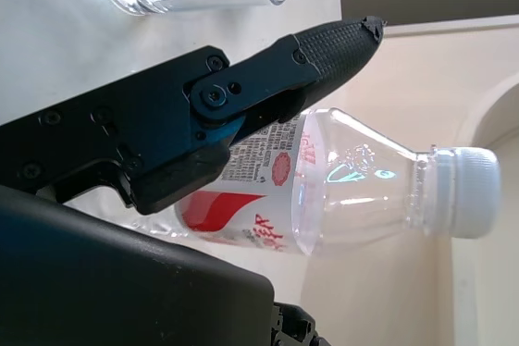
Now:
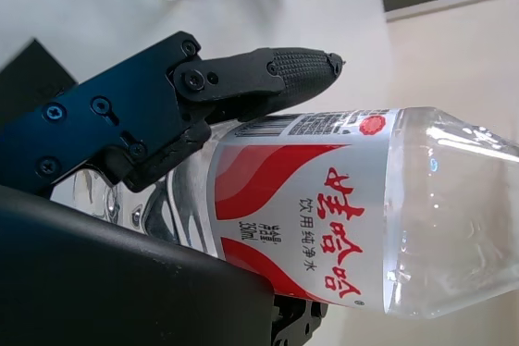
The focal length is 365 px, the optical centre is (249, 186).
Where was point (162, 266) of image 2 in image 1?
on the gripper
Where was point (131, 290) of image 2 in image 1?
on the gripper
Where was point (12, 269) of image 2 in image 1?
on the gripper
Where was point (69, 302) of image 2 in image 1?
on the gripper
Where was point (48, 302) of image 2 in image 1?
on the gripper
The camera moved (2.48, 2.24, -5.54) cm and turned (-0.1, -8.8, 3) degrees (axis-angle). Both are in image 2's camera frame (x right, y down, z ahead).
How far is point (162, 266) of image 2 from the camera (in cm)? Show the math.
Match in image 1: it moves with the camera, so can't triangulate
Depth by eye ≈ 6.5 cm
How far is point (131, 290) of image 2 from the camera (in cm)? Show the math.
Match in image 1: it moves with the camera, so can't triangulate
Depth by eye ≈ 6.1 cm
